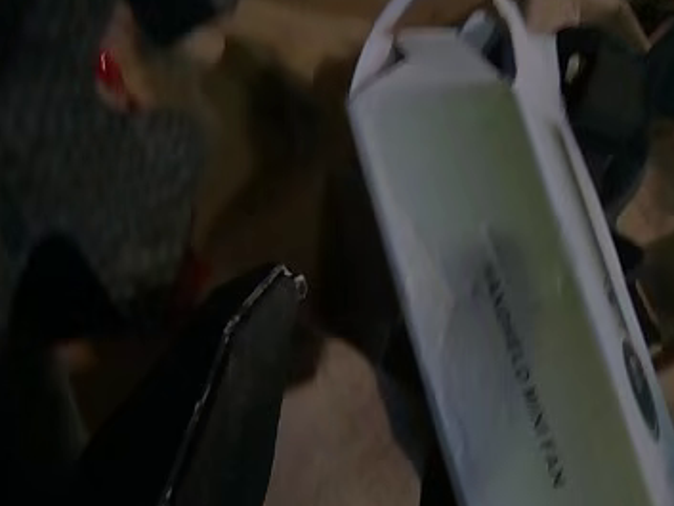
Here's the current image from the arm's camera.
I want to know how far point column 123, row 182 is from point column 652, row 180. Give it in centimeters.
31.0
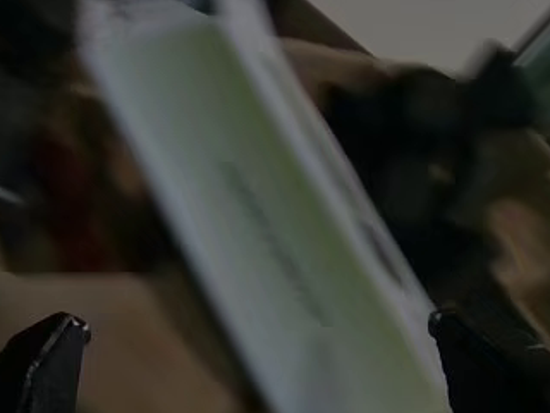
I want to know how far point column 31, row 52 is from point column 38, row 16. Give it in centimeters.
1.1
